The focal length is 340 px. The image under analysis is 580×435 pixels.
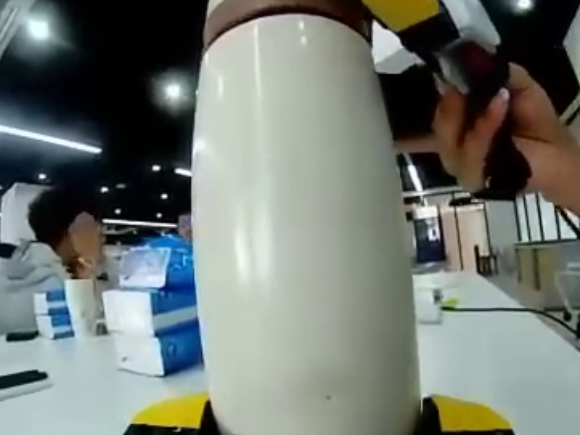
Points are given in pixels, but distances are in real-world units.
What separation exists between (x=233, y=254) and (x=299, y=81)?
4.7 cm

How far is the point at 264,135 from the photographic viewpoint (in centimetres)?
8.3

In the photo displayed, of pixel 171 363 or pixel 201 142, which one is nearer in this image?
pixel 201 142

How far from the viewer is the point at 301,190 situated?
0.08m

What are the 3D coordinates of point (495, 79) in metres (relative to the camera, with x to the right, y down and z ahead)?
(0.105, -0.076, 0.146)

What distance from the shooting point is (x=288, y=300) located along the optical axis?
0.247 ft

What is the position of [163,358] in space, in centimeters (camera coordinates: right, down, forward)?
(-15.7, 16.4, 36.4)

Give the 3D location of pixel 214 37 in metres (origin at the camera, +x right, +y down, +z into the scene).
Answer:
(-0.027, -0.059, 0.100)

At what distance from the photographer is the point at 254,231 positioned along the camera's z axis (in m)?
0.08

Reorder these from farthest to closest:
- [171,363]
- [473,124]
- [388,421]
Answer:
[171,363] → [473,124] → [388,421]

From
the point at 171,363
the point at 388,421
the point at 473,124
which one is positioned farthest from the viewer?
the point at 171,363

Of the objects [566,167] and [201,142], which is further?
[566,167]

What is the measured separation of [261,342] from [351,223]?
35 mm

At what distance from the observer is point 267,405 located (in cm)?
7.2

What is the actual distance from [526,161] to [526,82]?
5.2 cm

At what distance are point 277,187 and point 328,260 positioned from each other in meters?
0.02

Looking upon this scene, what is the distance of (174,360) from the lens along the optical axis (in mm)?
380

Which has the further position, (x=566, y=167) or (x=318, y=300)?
(x=566, y=167)

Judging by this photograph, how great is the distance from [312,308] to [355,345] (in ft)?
0.04

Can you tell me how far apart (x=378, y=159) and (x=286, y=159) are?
0.03 m

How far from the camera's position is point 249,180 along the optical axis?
0.08m

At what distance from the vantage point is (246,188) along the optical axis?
83 millimetres

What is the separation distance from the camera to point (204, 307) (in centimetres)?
9.0
